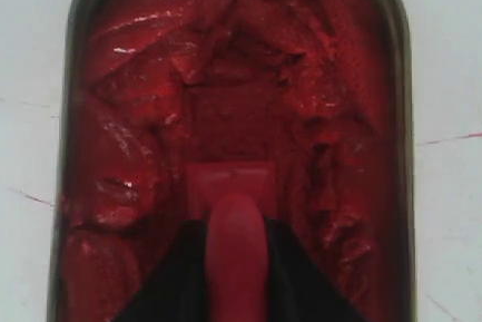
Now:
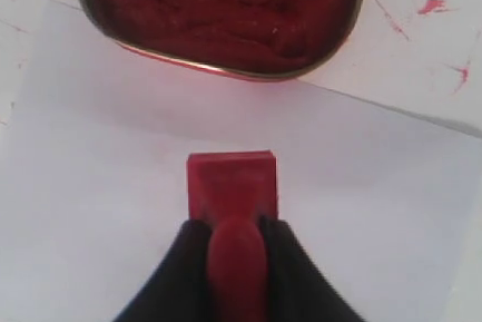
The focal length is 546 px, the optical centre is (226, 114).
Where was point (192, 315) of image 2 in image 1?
on the gripper
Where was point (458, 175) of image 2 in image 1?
out of view
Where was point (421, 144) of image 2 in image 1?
out of view
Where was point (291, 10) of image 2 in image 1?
out of view
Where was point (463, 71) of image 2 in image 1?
out of view
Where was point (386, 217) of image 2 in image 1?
out of view
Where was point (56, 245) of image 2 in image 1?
out of view
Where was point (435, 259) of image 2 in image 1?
out of view
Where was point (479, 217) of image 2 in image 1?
out of view
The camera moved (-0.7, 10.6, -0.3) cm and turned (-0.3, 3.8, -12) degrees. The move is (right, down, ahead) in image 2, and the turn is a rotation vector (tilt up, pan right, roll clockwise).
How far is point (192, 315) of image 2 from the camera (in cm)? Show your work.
Match in image 1: it moves with the camera, so can't triangulate
Depth by eye ~ 8.1 cm
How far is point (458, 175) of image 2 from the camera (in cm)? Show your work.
Match in image 1: out of view, so can't triangulate
Depth by eye ~ 17.6 cm
